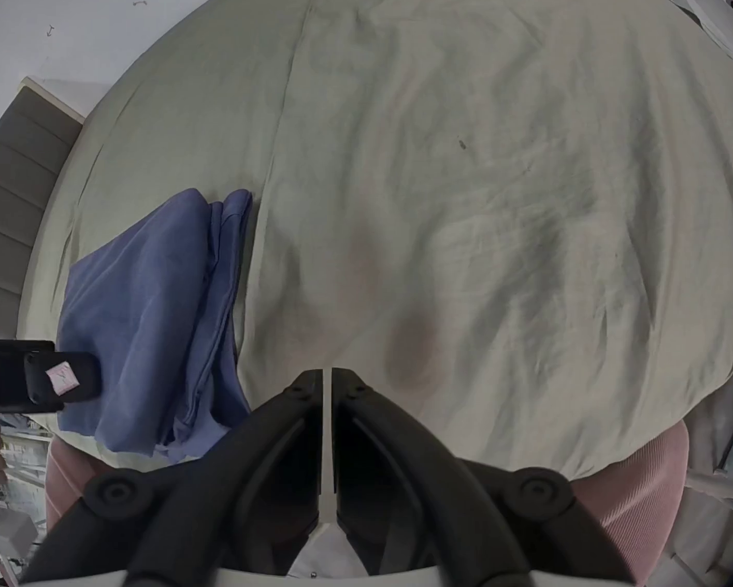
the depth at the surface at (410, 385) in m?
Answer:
0.135
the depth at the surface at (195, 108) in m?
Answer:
0.260
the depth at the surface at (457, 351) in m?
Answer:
0.131
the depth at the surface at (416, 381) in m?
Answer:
0.134
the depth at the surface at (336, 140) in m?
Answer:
0.178
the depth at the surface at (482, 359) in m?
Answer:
0.127
